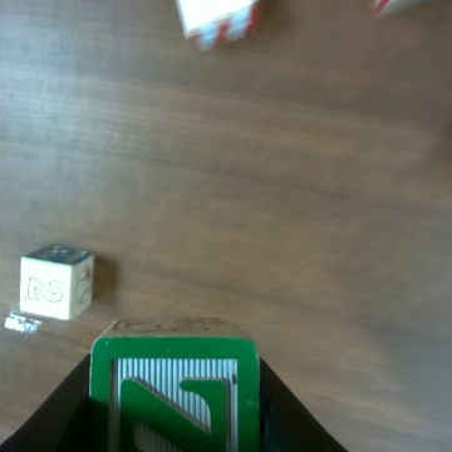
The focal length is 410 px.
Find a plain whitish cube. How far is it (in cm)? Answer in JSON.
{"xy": [58, 265], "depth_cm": 20.6}
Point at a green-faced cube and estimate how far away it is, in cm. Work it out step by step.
Pixel: (175, 368)
Endpoints: (91, 385), (258, 385)
Size in pixels = 258 - 91 = 167 px
Real size: about 3.1 cm
Depth = focal length * real size / size in pixels = 410 * 3.1 / 167 = 7.6 cm
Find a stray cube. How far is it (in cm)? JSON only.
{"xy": [220, 20], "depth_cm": 17.0}
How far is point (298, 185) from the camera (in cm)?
20.3
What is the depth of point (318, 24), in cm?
18.8
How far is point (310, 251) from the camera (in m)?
0.207
